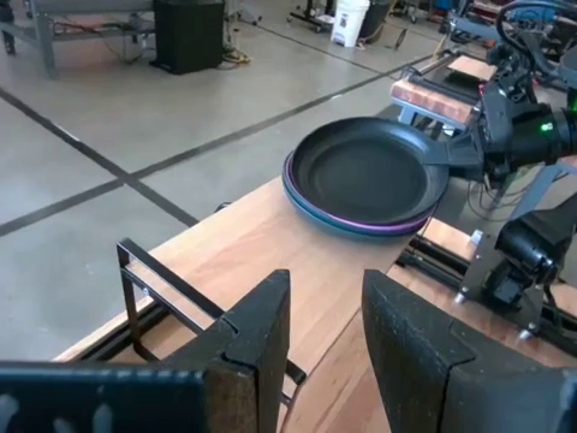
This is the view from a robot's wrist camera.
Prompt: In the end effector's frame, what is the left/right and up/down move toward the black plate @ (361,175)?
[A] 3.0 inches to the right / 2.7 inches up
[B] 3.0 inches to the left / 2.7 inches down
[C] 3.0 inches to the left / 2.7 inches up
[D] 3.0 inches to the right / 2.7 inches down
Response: [D] 3.0 inches to the right / 2.7 inches down

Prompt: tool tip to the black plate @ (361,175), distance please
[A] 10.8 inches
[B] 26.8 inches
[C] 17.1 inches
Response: [C] 17.1 inches

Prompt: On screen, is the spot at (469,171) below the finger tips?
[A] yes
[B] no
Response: [B] no

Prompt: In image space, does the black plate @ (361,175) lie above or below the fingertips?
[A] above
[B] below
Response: [A] above

